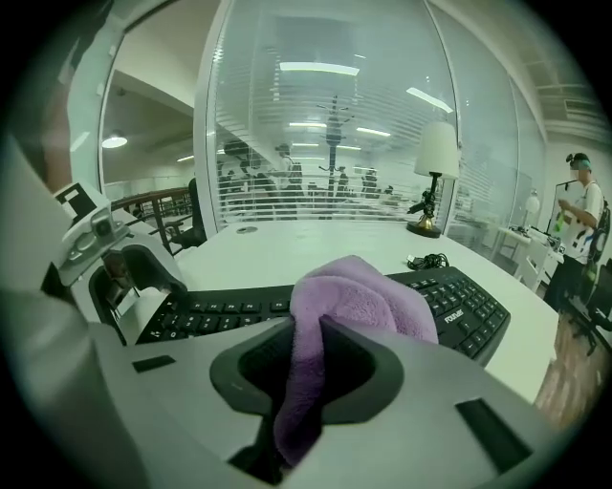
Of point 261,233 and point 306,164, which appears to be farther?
point 306,164

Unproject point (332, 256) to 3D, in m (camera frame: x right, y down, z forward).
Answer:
(0.049, 0.023, 0.283)

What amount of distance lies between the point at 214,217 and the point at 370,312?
0.585 m

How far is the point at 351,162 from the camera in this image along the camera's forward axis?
1.552ft

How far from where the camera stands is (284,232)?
1.353ft

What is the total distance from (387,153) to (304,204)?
38.5cm

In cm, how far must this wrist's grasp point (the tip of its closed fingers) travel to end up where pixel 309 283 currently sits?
2.5

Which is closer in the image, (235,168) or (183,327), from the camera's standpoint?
(183,327)

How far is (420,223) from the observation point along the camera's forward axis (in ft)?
1.440

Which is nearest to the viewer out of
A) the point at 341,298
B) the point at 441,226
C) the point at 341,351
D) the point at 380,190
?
the point at 341,351

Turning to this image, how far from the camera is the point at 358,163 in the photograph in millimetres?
474

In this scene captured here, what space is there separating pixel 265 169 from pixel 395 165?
49.9 cm

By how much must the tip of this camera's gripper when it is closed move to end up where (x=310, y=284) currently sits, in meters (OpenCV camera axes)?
(0.009, -0.021, 0.008)

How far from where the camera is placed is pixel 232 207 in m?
0.505

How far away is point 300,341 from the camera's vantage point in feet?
0.310

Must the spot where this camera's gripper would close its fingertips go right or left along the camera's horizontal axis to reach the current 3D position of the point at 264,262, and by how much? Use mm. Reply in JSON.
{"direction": "left", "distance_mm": 73}

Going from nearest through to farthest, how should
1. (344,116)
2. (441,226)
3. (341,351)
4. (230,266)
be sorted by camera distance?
(341,351), (230,266), (344,116), (441,226)

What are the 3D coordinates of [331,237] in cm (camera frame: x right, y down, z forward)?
(6.3, -2.0, 38.1)

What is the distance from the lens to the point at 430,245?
1.104 ft

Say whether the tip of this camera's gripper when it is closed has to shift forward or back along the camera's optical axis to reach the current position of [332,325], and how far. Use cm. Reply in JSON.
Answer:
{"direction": "back", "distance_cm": 1.9}

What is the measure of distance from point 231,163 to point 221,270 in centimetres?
41.9

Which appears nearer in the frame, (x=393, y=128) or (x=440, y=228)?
(x=393, y=128)

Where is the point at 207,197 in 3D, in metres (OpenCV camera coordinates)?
(-0.371, -0.176, 0.455)

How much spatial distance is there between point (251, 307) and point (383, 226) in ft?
1.660

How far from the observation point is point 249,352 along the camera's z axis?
5.5 centimetres

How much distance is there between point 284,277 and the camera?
219mm

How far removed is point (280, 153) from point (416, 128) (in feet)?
1.846
